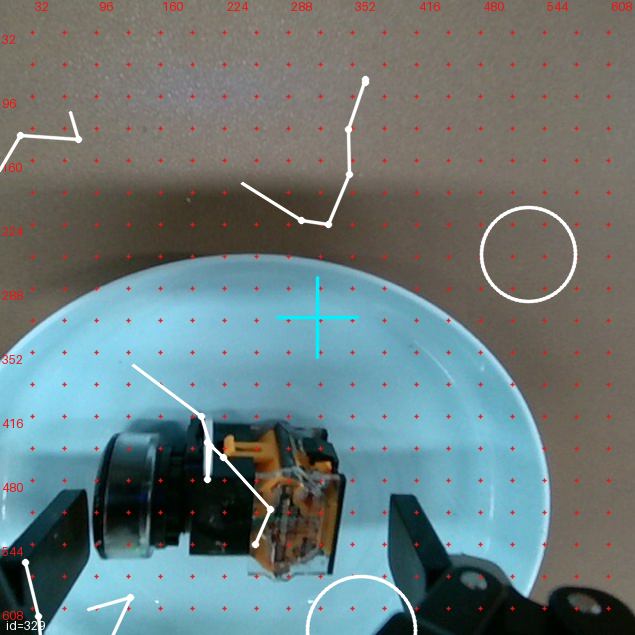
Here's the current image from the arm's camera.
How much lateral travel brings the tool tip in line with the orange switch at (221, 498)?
Left by 0.5 centimetres
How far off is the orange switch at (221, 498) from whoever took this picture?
Approx. 13.9 centimetres
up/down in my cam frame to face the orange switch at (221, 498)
Up
